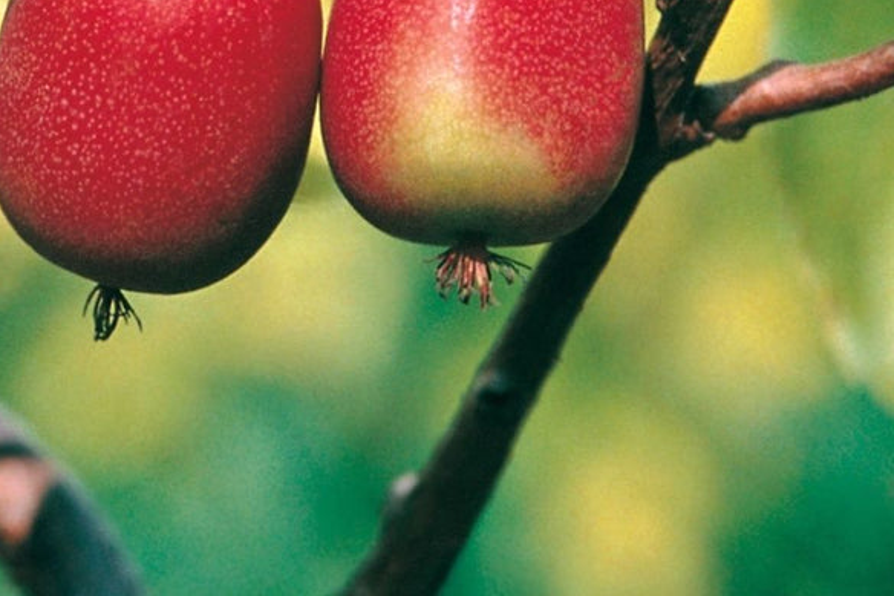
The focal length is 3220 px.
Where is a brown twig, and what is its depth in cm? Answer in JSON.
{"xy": [496, 403], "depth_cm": 24.9}
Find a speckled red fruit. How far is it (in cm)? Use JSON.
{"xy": [155, 85], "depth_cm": 22.4}
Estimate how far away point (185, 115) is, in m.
0.224
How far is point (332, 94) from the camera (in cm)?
22.9
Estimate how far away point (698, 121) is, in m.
0.236
